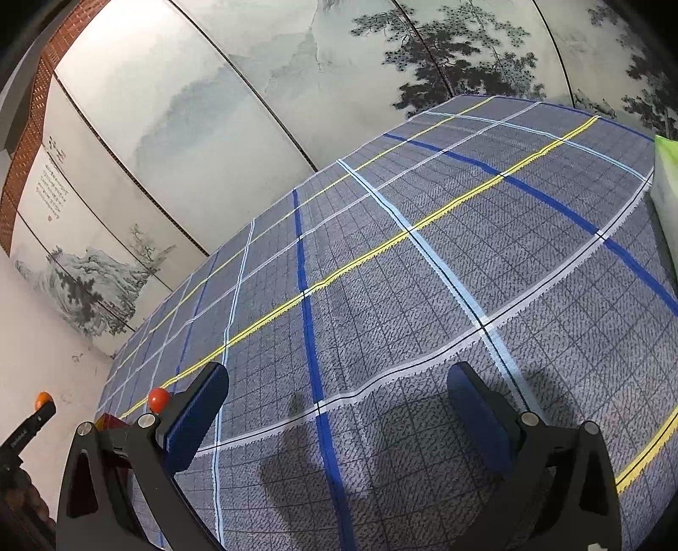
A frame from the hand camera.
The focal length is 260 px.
What's the distance to the blue-grey checked cloth @ (382, 276) from the camera position? approx. 0.187 m
camera to the point at (170, 424) distance pls approx. 0.061 m
Is the point at (200, 155) further back in the scene than the point at (481, 300)? Return a boolean. true
